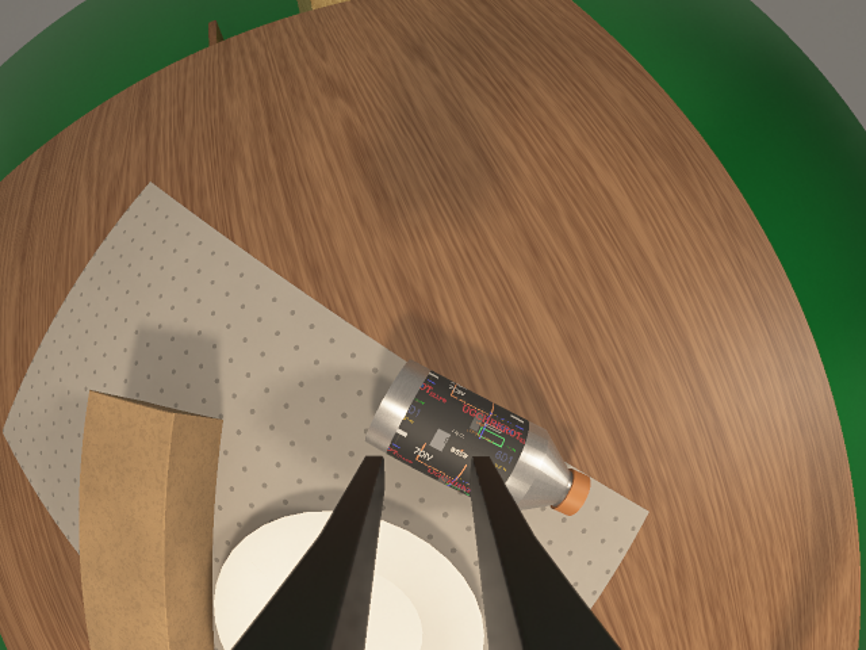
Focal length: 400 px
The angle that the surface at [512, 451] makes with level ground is 11 deg.
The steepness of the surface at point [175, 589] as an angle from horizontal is 90 deg.
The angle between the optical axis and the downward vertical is 16 deg.
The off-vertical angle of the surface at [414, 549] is 75 deg.
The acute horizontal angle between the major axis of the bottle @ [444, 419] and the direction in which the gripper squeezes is 28 deg.
